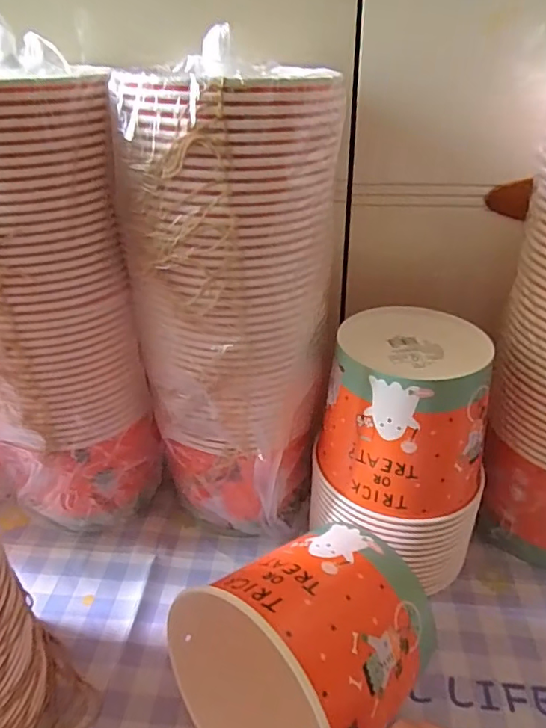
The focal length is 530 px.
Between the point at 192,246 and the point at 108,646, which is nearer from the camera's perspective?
the point at 192,246

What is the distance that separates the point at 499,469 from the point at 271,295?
29.2cm

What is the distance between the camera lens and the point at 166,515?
59.7 centimetres

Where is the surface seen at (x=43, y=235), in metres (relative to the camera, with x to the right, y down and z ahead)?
(-0.172, -0.097, 0.397)

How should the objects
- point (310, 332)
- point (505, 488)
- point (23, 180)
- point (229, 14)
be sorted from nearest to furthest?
point (23, 180) < point (310, 332) < point (505, 488) < point (229, 14)

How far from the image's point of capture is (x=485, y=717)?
1.375 ft

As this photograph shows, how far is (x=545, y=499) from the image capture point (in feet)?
1.608

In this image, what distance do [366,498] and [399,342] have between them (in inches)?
5.53

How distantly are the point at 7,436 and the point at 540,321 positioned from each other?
474 mm

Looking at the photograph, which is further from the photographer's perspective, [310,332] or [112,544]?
[112,544]

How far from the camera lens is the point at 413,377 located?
0.411 metres

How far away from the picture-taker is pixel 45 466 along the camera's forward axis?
502 millimetres

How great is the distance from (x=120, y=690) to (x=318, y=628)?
0.728ft

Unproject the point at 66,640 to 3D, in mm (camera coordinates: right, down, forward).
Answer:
(-184, 247, 470)

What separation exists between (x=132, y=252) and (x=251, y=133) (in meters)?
0.135

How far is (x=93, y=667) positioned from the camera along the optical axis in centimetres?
45.1

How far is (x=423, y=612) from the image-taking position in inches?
14.93

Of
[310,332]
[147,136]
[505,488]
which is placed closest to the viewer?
[147,136]

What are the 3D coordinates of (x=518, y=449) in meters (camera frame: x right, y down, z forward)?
(0.223, 0.078, 0.479)

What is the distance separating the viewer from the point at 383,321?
0.507 m

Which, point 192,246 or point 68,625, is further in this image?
point 68,625

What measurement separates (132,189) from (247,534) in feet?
1.170

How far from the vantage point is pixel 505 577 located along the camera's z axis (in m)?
0.525
